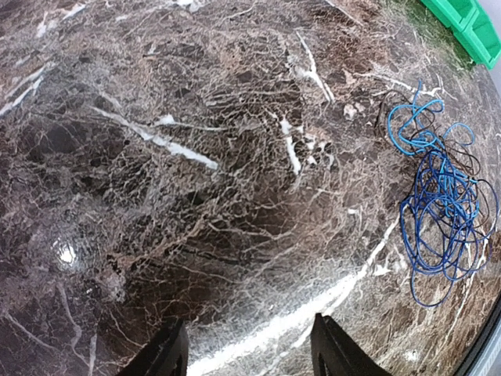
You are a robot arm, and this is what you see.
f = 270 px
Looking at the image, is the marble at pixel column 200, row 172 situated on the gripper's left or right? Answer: I'd say left.
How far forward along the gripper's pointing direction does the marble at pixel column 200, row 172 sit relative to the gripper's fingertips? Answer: Around 0.08 meters forward.
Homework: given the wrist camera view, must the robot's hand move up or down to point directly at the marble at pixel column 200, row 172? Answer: Up from the camera's view.
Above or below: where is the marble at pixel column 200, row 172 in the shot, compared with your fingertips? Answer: The marble at pixel column 200, row 172 appears above the fingertips in the shot.
